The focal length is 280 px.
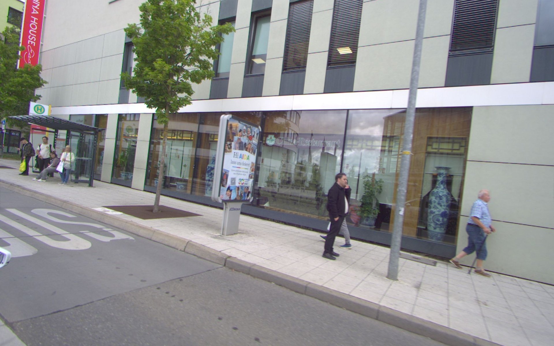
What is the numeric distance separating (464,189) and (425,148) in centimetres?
129

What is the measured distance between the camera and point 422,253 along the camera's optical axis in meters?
7.08

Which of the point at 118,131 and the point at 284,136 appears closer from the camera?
the point at 284,136

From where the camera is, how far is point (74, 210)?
24.8ft

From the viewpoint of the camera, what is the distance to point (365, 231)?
25.2ft

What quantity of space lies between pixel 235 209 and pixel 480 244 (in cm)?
523

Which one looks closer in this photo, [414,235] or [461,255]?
[461,255]

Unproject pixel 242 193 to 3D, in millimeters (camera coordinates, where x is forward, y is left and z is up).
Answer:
(6654, 829, -284)

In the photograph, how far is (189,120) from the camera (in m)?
11.8

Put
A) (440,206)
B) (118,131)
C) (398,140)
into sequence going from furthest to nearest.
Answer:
1. (118,131)
2. (398,140)
3. (440,206)

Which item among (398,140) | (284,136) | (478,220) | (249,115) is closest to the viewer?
(478,220)

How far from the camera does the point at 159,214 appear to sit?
309 inches

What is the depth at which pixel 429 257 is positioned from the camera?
6.96 metres

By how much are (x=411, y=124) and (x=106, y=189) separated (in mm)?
11774

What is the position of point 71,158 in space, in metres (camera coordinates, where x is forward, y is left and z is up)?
(11.38, 8.27, 0.85)

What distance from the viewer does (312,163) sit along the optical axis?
924 cm

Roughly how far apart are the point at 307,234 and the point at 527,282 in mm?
4781

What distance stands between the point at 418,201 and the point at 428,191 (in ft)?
1.37

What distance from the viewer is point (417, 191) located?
7.27 metres

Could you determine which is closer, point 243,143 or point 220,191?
point 220,191

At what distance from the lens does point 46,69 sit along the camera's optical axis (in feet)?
62.0

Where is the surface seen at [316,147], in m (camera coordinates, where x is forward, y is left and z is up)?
(8.76, -1.18, 0.99)

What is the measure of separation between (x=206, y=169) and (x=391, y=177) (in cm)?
710
